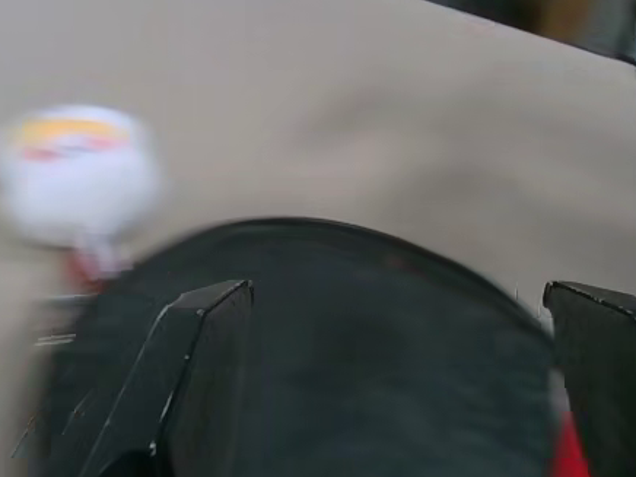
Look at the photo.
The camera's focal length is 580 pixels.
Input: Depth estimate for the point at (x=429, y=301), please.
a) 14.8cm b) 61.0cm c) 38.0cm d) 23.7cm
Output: d) 23.7cm
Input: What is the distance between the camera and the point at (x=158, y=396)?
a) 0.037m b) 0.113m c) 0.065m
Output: c) 0.065m
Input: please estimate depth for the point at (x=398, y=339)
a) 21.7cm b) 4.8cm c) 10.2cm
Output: a) 21.7cm
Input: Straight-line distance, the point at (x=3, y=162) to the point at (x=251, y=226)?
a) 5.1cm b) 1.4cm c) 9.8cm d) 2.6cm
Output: c) 9.8cm
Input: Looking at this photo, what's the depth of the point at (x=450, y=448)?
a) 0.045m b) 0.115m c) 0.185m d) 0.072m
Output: c) 0.185m
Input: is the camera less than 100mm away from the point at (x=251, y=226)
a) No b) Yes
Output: a) No
